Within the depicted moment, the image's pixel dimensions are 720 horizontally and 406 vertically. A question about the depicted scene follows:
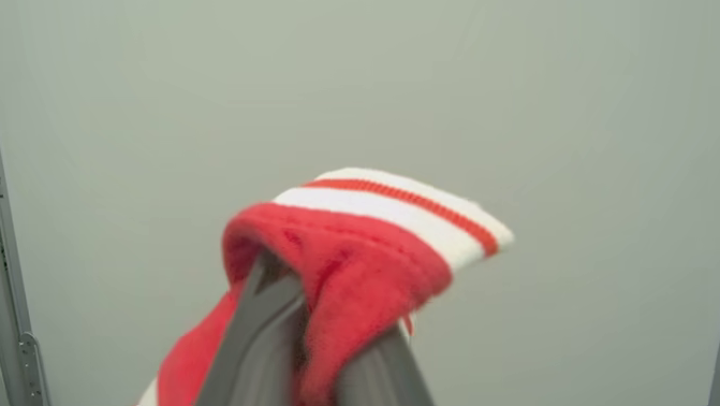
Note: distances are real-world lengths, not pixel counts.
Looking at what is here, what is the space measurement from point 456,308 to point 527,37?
323mm

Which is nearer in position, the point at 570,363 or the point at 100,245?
the point at 570,363

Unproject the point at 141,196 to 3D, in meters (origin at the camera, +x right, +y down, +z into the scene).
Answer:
(-0.310, -0.011, 0.714)

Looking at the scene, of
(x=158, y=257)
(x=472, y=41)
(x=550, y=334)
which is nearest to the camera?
(x=472, y=41)

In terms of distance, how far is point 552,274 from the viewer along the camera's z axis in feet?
2.082

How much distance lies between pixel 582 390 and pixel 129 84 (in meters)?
0.690

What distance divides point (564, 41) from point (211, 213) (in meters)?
0.467

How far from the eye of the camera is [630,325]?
0.632 m

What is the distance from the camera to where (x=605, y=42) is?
55.8 cm

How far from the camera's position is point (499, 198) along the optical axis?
62.4cm

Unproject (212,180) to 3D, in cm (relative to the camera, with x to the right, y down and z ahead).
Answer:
(-19.7, -3.0, 68.6)

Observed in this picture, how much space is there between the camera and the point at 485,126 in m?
0.604

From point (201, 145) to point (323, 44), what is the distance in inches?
8.22

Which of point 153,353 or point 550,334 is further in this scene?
point 153,353

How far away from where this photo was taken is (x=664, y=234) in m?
0.602

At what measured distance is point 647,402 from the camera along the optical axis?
0.649 metres

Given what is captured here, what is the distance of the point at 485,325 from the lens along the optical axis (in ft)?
2.182
